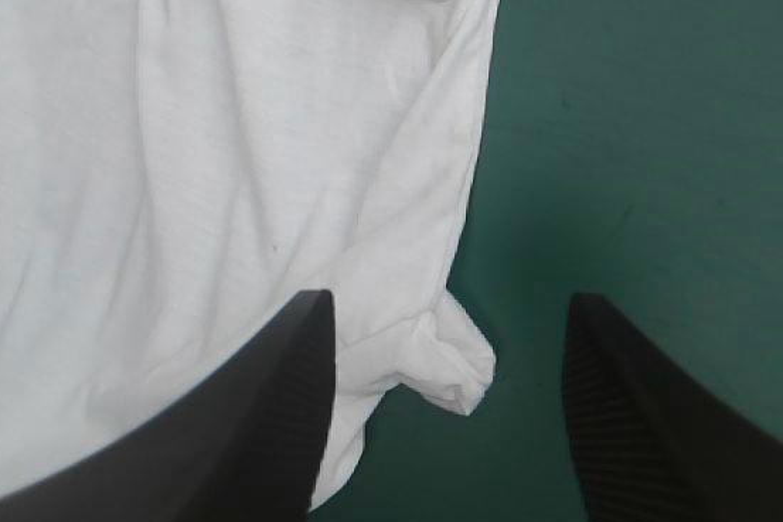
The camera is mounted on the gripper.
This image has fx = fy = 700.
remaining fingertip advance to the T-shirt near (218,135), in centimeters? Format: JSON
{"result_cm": 19.8}
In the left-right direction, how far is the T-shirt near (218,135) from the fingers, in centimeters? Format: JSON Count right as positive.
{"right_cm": -10.3}
